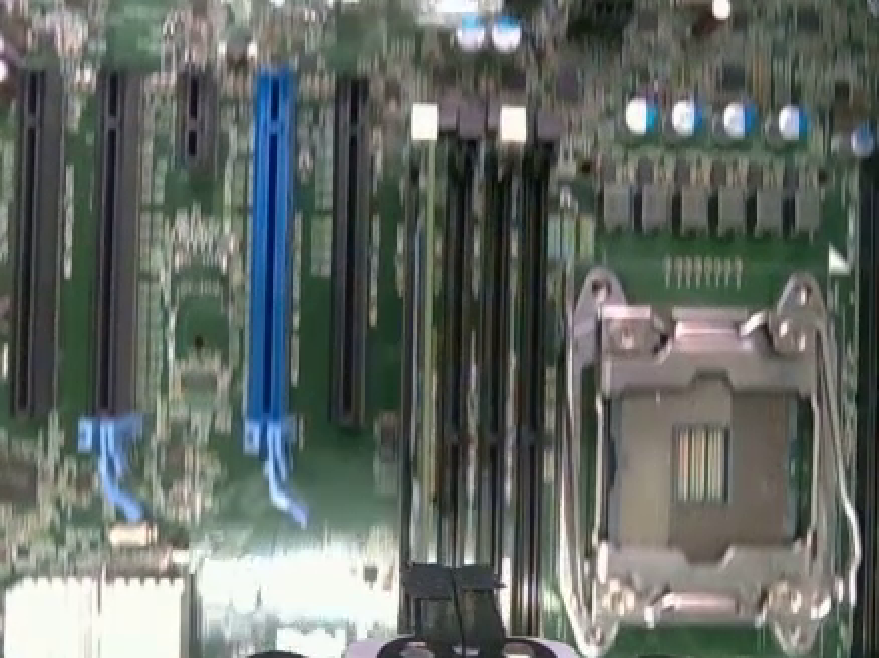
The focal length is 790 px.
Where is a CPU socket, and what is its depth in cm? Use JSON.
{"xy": [705, 466], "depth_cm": 21.2}
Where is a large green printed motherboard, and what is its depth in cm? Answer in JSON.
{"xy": [336, 289], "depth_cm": 20.9}
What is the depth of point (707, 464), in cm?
21.2
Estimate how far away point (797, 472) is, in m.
0.213
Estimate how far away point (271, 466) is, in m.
0.197
